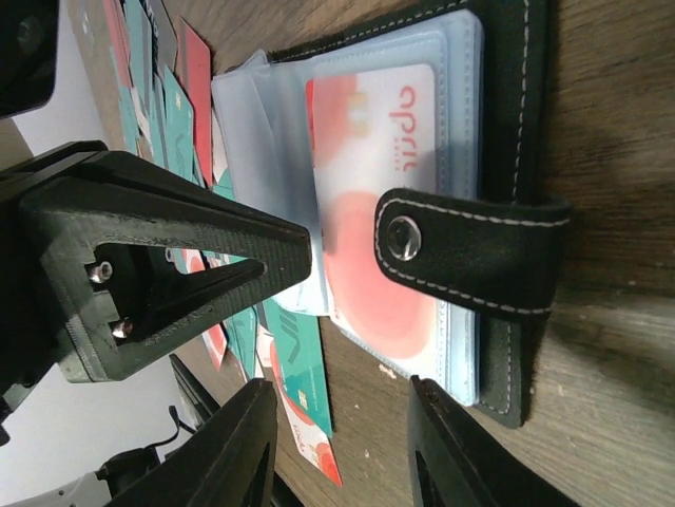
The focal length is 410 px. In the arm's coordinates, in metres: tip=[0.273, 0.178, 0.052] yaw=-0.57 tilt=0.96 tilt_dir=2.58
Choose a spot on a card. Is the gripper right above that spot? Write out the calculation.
Card: at (193, 66)
Spot straight below the gripper: (439, 351)
Gap right in the image ≈ -0.198 m
Gap up in the image ≈ 0.069 m
Image right, in the arm's axes = (cos(yaw), sin(yaw)) = (cos(-0.57), sin(-0.57)) = (0.842, -0.540)
Image up, in the arm's axes = (-sin(yaw), cos(yaw)) = (0.540, 0.842)
Move = gap right × image right + gap up × image up = -0.198 × (0.842, -0.540) + 0.069 × (0.540, 0.842) = (-0.129, 0.165) m
Target = tip + move = (0.273, 0.178) + (-0.129, 0.165) = (0.144, 0.343) m
Length of the move = √((-0.129)² + 0.165²) = 0.209 m
Lined up (within 0.02 m)? 0.209 ≥ 0.02, so no
